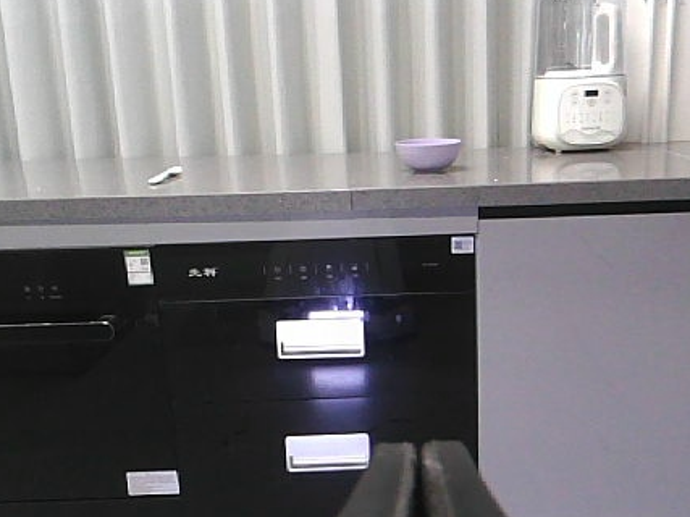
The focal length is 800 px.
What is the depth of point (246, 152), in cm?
204.5
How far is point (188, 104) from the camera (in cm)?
201.1
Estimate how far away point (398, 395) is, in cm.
154.7
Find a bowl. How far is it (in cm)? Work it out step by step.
Location: (429, 152)
Opposite edges: (398, 155), (458, 155)
Apparent size = 458 - 398 = 60 px
Physical size: about 11.7 cm
Distance = focal length * physical size / apparent size = 800 * 11.7 / 60 = 156.0 cm
